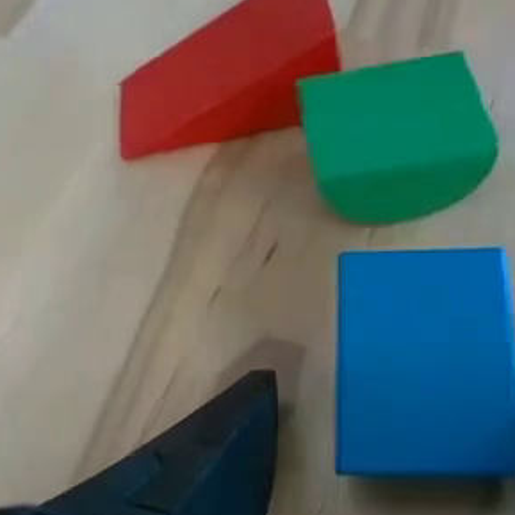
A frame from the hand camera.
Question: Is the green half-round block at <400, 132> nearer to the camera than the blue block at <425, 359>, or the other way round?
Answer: The blue block is closer to the camera.

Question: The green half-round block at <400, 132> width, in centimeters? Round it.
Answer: Looks like 4 cm.

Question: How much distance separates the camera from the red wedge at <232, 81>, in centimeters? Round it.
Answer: 14 cm.

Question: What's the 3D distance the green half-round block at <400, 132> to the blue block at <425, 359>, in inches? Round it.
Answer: ~2 in

